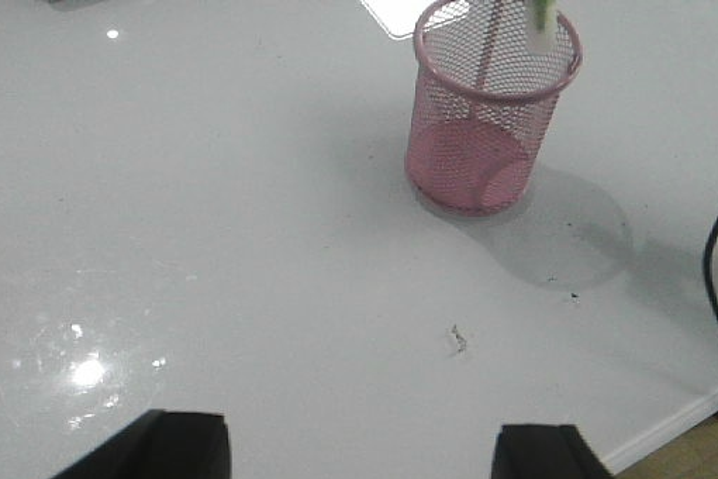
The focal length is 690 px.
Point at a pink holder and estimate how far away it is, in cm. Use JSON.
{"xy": [473, 102], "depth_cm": 35.4}
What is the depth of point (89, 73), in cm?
49.1
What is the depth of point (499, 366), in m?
0.38
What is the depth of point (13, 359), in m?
0.38
